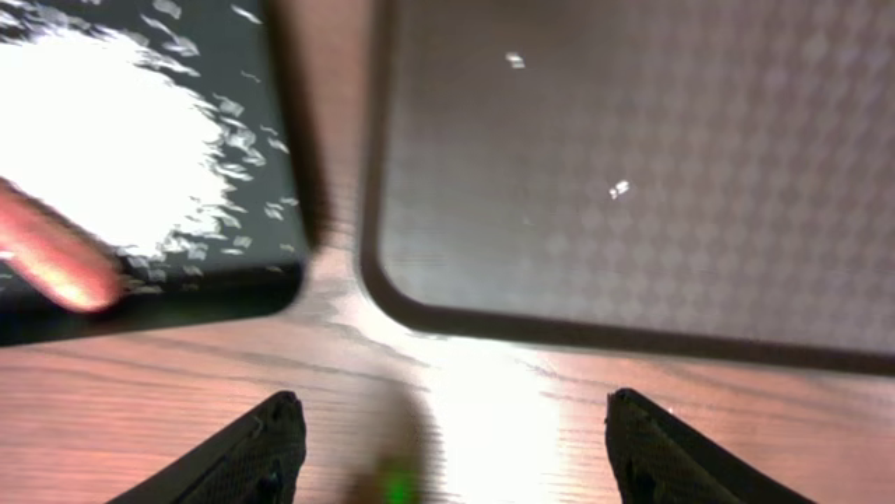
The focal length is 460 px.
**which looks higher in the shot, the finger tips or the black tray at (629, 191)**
the black tray at (629, 191)

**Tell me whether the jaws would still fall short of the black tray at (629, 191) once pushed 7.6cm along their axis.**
yes

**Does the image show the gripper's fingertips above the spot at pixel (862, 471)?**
yes

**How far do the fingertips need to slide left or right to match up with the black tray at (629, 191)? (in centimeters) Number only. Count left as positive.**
-10.3

